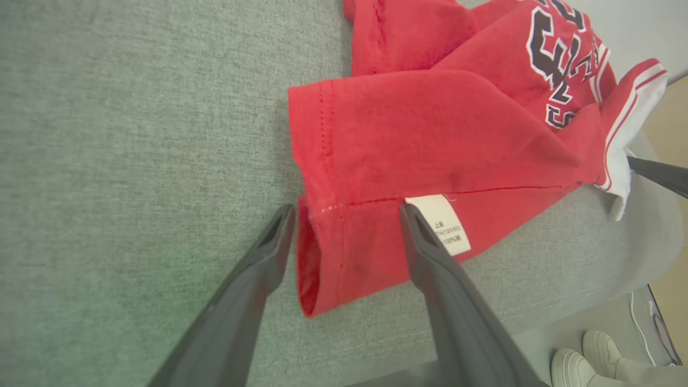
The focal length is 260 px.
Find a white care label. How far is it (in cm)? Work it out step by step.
Pixel: (446, 225)
Opposite edges: (422, 196), (468, 250)
Size in the image = √((468 - 422)² + (250 - 196)²) = 71 px
Physical size ≈ 3.6 cm
Depth = focal length × physical size / size in the image = 260 × 3.6 / 71 = 13.2 cm
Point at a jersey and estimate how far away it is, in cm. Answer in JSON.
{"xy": [430, 129], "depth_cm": 12.7}
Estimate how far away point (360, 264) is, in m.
0.122
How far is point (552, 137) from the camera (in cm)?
15.5
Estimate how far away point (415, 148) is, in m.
0.126
